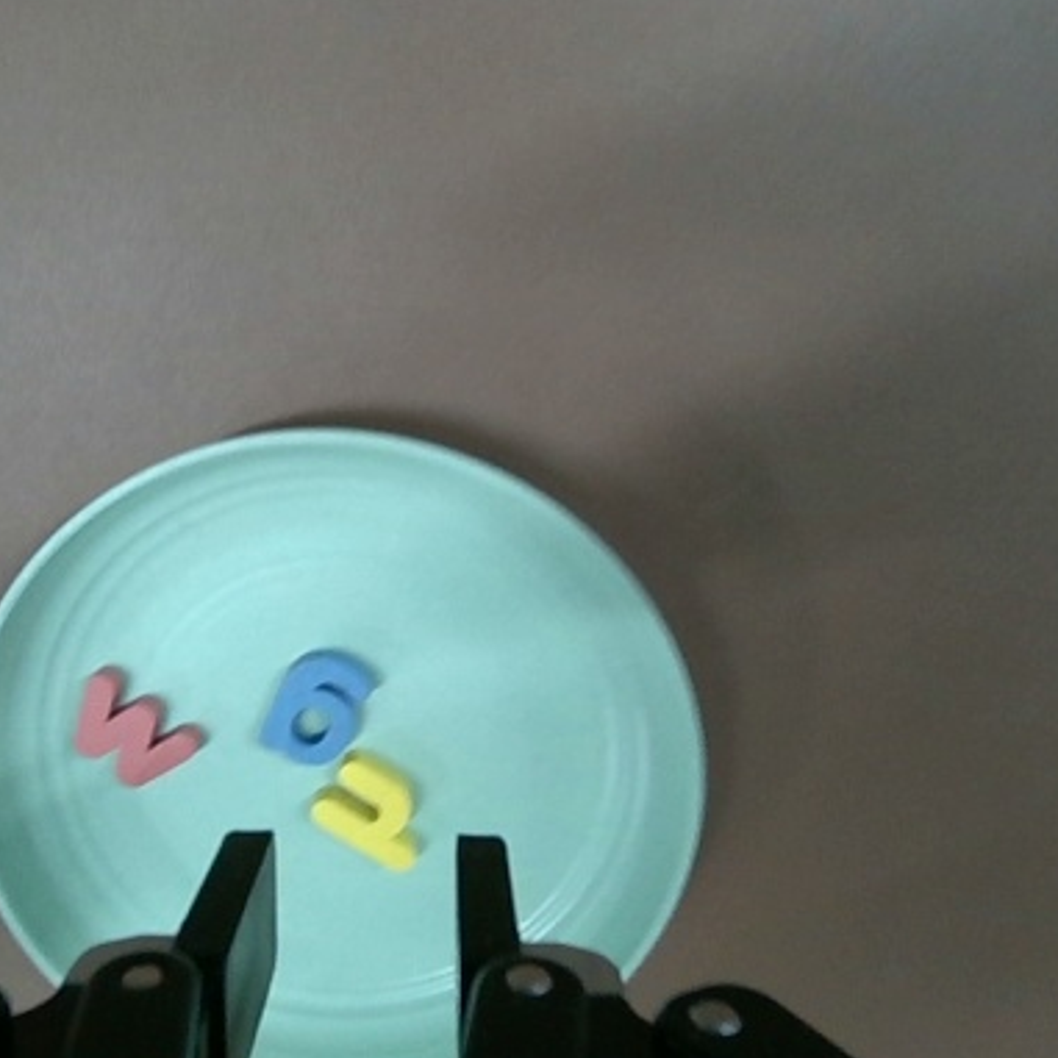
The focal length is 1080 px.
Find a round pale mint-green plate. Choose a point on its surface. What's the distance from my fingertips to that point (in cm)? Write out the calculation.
Where the fingertips would meet: at (362, 929), depth ≈ 16.4 cm
Round pale mint-green plate: at (537, 717), depth ≈ 30.5 cm
Forward = object depth - fingertip depth = 30.5 - 16.4 = 14.1 cm
Right of the fingertips ≈ 4.1 cm
Down from the fingertips ≈ -0.7 cm
Distance = √(forward² + right² + down²) = √(14.1² + 4.1² + (-0.7)²) = 14.7 cm
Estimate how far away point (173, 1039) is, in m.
0.105
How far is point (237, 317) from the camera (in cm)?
28.4
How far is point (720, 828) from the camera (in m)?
0.318
